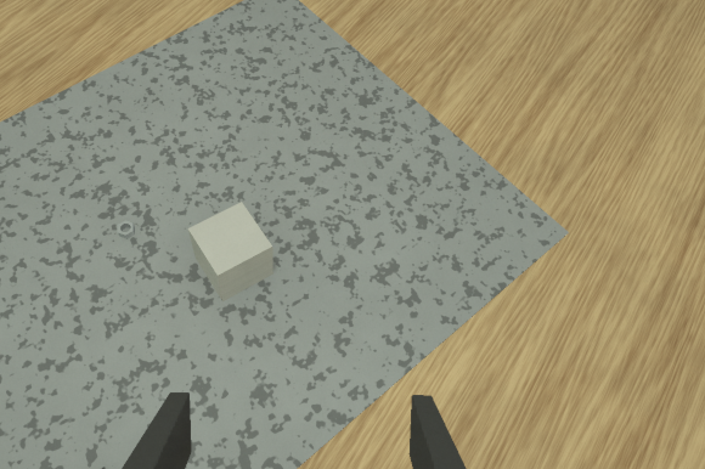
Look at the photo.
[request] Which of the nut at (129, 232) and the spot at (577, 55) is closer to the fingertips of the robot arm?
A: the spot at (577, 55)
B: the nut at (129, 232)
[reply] B
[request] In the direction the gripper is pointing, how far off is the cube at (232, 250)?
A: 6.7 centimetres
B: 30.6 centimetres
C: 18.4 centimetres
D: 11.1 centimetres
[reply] C
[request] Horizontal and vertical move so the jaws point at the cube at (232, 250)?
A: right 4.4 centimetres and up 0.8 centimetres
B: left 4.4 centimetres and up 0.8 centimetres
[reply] B
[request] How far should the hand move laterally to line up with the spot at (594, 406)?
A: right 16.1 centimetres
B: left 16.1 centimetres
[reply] A
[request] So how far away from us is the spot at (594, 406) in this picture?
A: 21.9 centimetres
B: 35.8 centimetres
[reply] B
